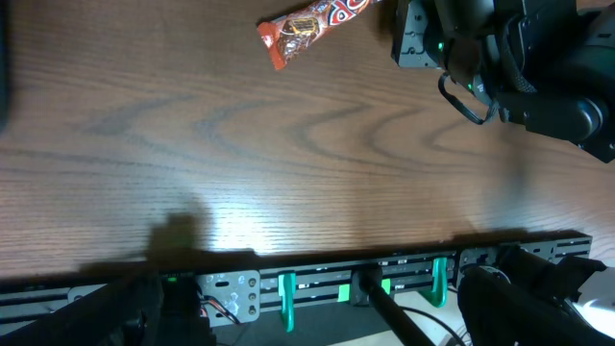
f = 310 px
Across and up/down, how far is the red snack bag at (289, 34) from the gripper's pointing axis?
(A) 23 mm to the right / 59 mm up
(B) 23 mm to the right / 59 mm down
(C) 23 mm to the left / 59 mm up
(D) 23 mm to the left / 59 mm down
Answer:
(C) 23 mm to the left / 59 mm up
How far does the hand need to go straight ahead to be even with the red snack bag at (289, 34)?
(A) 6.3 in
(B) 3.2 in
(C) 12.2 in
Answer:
(C) 12.2 in
